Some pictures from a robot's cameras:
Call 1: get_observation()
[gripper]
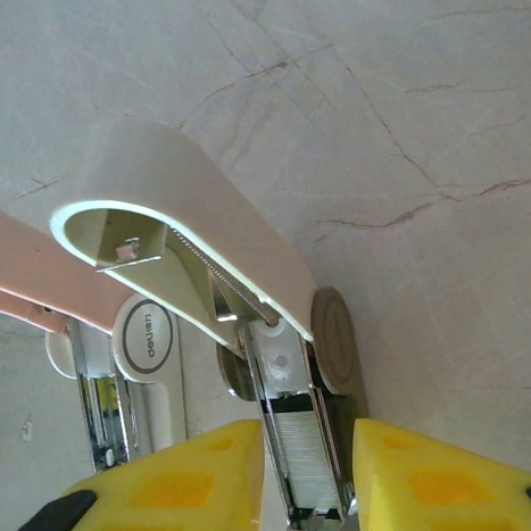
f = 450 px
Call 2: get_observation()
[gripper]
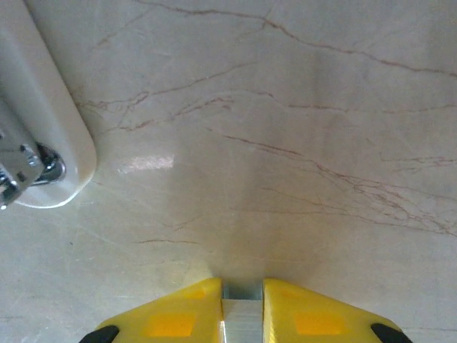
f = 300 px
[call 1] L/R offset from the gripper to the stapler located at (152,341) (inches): left 1.7
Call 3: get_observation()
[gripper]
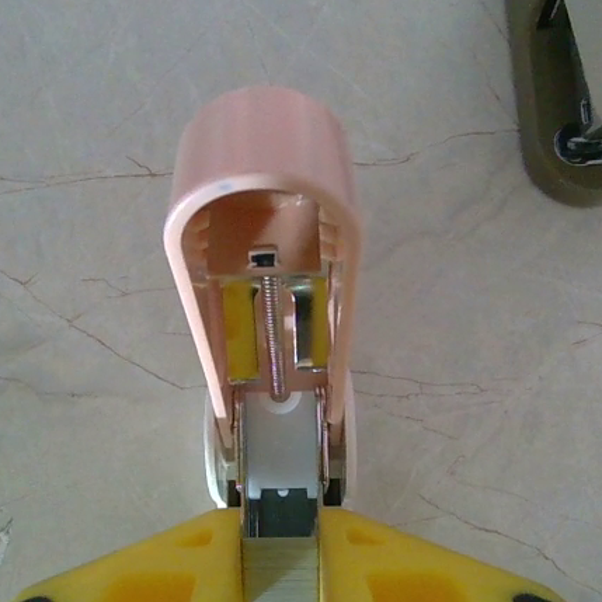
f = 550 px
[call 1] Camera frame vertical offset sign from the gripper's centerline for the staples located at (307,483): down
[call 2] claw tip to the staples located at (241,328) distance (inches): 0.5
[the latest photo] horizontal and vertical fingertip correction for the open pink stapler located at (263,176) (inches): left 0.1, up 2.4
